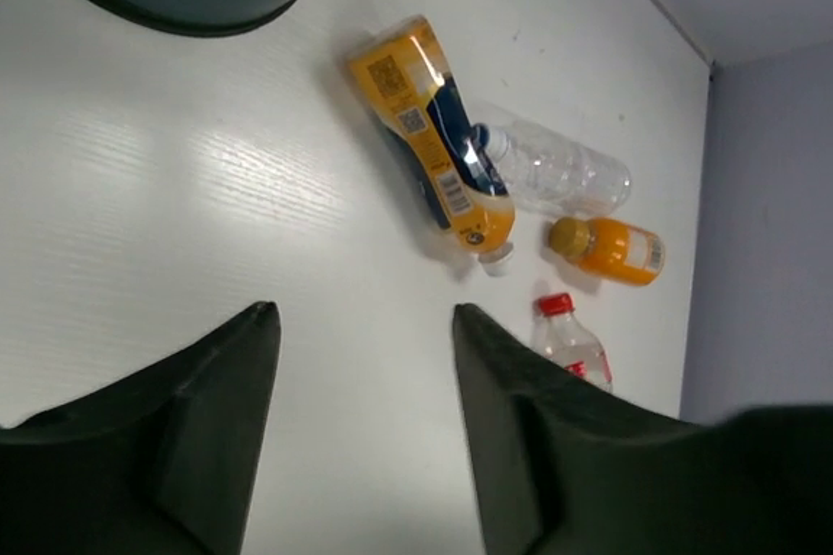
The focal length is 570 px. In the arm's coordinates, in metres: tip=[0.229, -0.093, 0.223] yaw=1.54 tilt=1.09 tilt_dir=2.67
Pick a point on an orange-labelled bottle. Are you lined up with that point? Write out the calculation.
Orange-labelled bottle: pixel (430, 142)
Spot straight below the gripper: (127, 294)
Gap right in the picture ≈ 0.191 m
Gap up in the picture ≈ 0.104 m
Picture right, in the arm's axes = (cos(yaw), sin(yaw)) = (cos(1.54), sin(1.54)) = (0.031, 1.000)
Picture up, in the arm's axes = (-sin(yaw), cos(yaw)) = (-1.000, 0.031)
Move = gap right * picture right + gap up * picture up = 0.191 * (0.031, 1.000) + 0.104 * (-1.000, 0.031) = (-0.098, 0.194) m
New position = tip + move = (0.229, -0.093) + (-0.098, 0.194) = (0.131, 0.101) m
Length of the move = sqrt((-0.098)^2 + 0.194^2) = 0.217 m
Lined up (within 0.02 m)? 0.217 >= 0.02, so no
